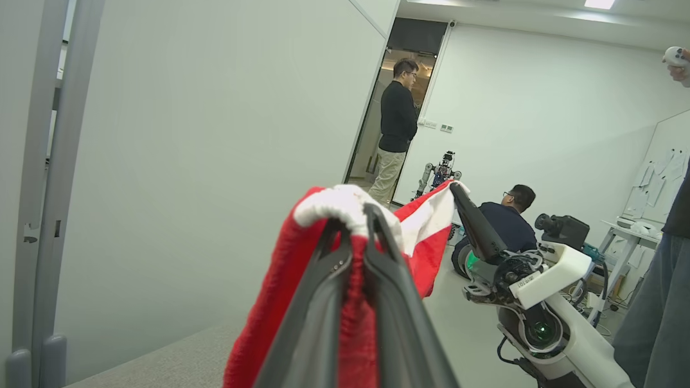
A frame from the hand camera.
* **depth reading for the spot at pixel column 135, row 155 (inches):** 24.9
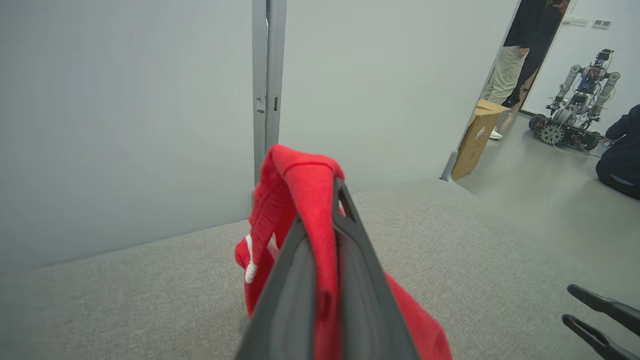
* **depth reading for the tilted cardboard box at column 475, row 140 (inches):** 46.7
